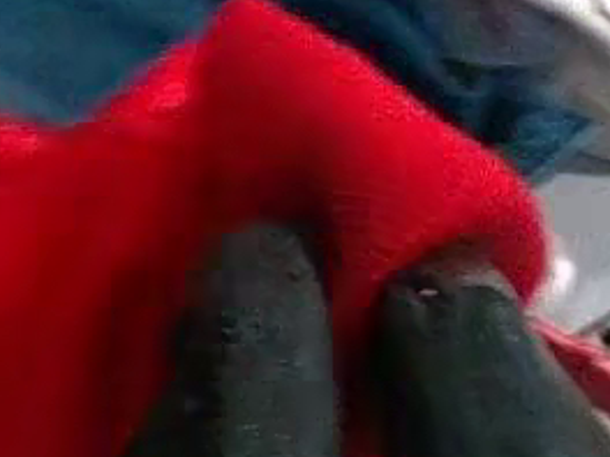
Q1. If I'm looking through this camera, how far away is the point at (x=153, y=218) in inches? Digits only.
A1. 4.1

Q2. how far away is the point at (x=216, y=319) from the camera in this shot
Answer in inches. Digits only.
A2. 2.8

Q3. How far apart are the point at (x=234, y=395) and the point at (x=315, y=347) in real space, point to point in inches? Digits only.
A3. 0.3

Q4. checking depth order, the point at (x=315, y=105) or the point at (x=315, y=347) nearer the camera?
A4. point at (x=315, y=347)

